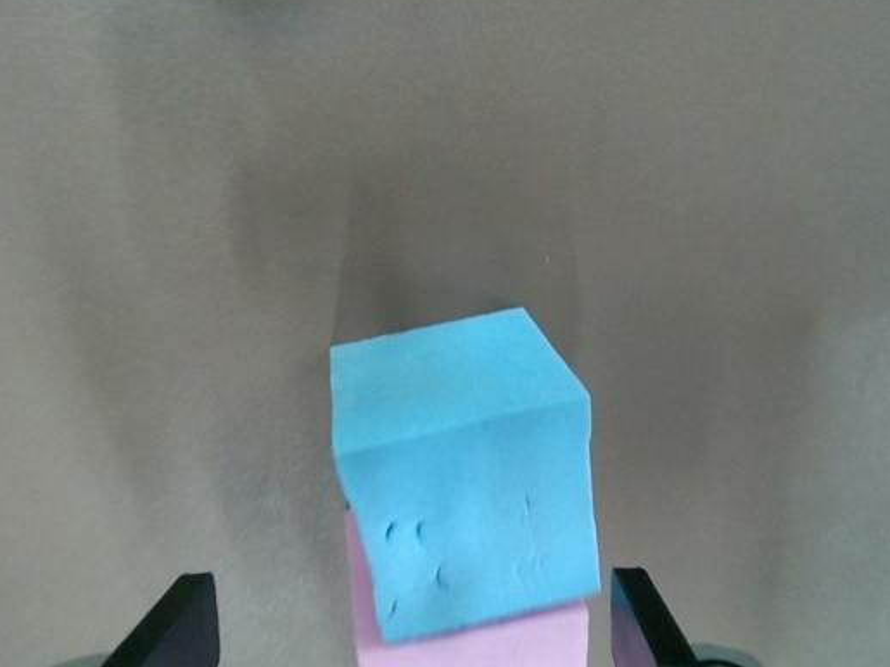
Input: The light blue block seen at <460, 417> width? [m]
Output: Approx. 0.054 m
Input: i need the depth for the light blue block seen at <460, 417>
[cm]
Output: Approx. 14.5 cm
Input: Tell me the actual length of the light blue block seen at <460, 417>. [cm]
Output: Approx. 7.9 cm
